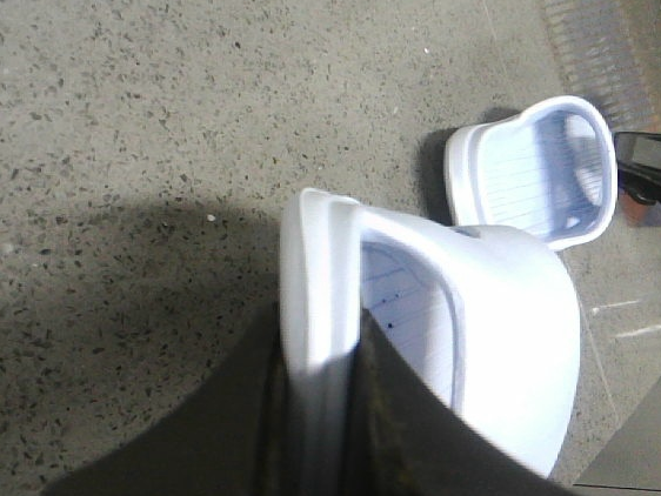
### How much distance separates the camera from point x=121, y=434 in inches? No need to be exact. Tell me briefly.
Depth: 7 inches.

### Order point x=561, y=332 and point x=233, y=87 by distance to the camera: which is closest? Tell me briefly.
It looks like point x=561, y=332 is nearer.

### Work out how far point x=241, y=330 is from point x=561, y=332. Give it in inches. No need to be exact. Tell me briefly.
Around 4 inches.

